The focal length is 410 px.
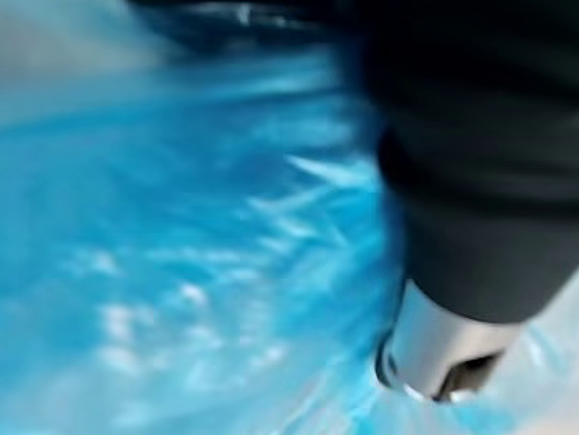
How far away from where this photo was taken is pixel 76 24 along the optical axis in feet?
0.31

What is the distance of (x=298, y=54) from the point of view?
80mm

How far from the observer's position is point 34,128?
0.09 meters

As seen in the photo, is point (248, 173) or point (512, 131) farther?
point (248, 173)

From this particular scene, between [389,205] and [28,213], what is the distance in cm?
7.5

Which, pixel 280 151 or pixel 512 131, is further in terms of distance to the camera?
pixel 280 151

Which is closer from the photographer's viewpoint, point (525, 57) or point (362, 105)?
point (525, 57)

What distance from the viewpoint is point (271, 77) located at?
0.268 feet

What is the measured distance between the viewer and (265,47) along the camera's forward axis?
0.260ft

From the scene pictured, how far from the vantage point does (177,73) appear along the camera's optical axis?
83 mm

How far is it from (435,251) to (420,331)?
0.03m

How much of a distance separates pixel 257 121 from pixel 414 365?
73 millimetres

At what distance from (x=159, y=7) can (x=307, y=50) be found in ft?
0.08

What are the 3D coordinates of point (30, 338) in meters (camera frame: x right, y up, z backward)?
(-0.056, -0.027, -0.094)

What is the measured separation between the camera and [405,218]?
8.3 cm

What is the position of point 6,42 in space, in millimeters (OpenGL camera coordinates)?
(-58, 35, -97)

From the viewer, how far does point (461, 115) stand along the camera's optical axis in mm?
60

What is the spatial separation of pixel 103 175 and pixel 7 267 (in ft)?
0.09

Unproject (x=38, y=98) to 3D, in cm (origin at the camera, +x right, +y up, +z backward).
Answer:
(-4.6, 2.2, -8.6)

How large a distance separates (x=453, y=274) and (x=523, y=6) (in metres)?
0.05

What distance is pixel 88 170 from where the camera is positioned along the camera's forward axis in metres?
0.09
